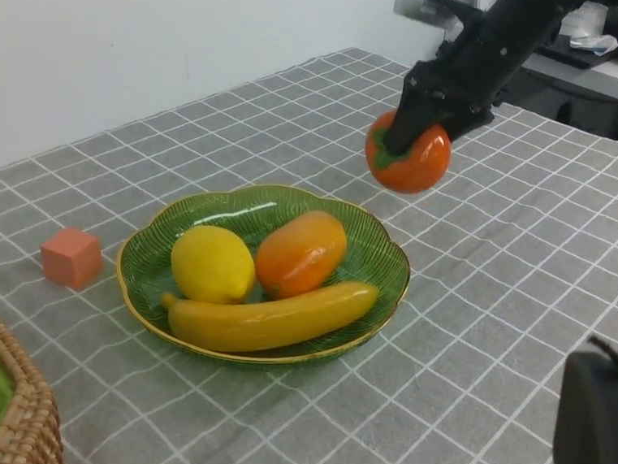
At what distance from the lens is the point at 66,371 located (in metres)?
0.585

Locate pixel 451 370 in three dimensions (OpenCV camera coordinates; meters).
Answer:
(0.119, 0.115, 0.610)

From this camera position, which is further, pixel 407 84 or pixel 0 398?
pixel 407 84

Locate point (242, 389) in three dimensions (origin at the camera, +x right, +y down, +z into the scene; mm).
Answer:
(-52, 124, 580)

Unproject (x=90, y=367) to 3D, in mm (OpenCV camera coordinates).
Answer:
(-172, 107, 588)

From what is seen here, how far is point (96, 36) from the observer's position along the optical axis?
2.813 ft

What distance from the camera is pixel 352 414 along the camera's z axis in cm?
56.6

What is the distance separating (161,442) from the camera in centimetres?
53.5

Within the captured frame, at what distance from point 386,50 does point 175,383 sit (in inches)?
35.09

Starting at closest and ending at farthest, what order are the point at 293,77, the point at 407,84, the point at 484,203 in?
1. the point at 407,84
2. the point at 484,203
3. the point at 293,77

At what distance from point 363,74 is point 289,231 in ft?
1.872

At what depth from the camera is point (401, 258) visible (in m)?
0.659

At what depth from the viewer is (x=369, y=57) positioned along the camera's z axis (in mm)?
1221

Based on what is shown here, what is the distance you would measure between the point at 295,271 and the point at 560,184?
1.413 feet

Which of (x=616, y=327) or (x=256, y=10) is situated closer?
(x=616, y=327)

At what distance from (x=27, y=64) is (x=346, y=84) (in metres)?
0.477

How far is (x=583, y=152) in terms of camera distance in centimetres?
97.2

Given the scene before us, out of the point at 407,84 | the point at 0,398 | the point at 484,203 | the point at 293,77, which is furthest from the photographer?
the point at 293,77

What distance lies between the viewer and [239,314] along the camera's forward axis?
23.08 inches

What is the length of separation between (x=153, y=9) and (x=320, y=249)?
0.437 meters

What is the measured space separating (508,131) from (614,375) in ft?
3.133

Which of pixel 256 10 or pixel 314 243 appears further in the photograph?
pixel 256 10

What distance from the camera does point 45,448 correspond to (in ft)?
1.319
